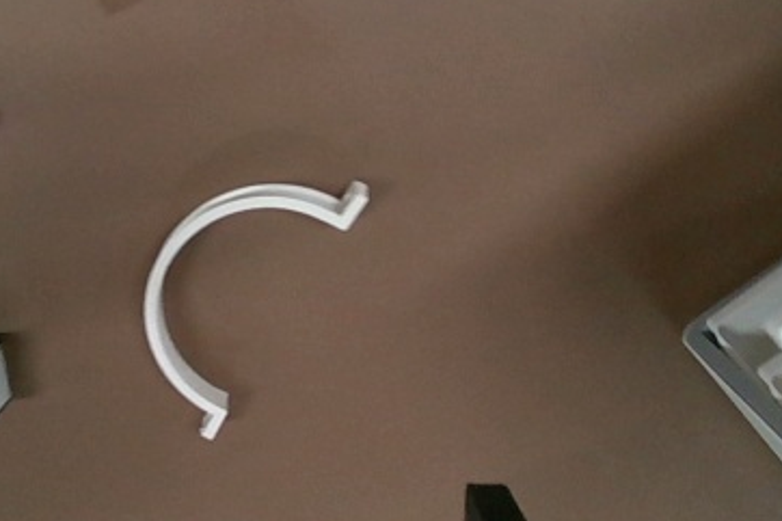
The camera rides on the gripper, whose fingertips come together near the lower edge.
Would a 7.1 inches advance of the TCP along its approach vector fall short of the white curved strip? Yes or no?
Yes.
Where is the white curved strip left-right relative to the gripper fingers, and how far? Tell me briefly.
It comes to 1.5 inches to the right.
